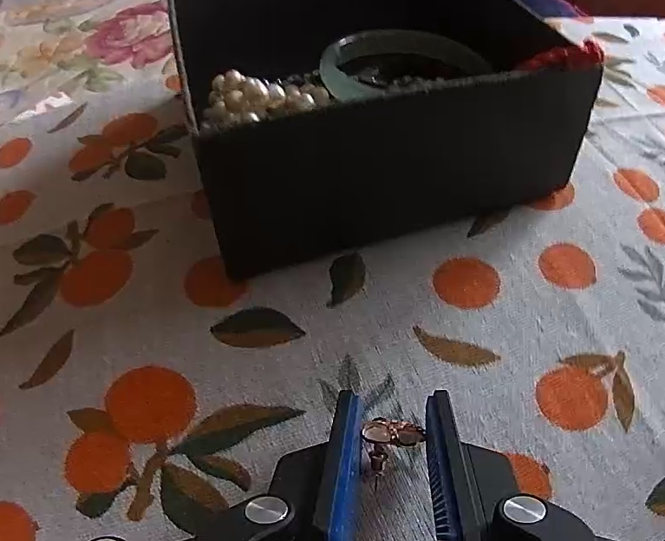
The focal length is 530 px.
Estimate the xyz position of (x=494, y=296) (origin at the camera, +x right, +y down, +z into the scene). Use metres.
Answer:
(0.050, 0.008, 0.160)

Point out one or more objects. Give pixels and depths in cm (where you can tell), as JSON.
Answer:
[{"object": "orange-printed cloth", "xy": [613, 240], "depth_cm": 17.3}, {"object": "open black box", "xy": [396, 171], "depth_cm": 15.2}, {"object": "small rose-gold earring", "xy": [387, 438], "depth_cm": 12.6}, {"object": "pale green bangle", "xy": [405, 62]}, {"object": "pearl strand", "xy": [257, 99]}]

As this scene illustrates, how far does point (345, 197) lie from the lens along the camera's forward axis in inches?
6.03

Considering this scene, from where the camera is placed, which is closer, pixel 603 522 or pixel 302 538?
pixel 302 538

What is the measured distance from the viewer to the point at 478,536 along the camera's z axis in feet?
0.236

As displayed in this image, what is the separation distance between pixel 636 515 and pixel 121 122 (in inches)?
9.81

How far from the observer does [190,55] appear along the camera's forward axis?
8.50 inches

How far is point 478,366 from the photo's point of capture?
0.473 ft

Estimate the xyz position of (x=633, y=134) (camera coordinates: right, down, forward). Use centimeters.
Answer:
(13.9, -6.5, 21.6)

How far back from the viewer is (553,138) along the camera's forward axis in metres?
0.161

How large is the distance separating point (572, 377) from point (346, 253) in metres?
0.081

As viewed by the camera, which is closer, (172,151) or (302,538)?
(302,538)

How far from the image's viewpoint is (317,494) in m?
0.085

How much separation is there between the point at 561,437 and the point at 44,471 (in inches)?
5.63

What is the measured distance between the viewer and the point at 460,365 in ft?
0.475

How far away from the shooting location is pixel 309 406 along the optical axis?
13.9 centimetres

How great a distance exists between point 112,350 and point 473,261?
11.7 cm

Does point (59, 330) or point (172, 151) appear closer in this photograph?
point (59, 330)
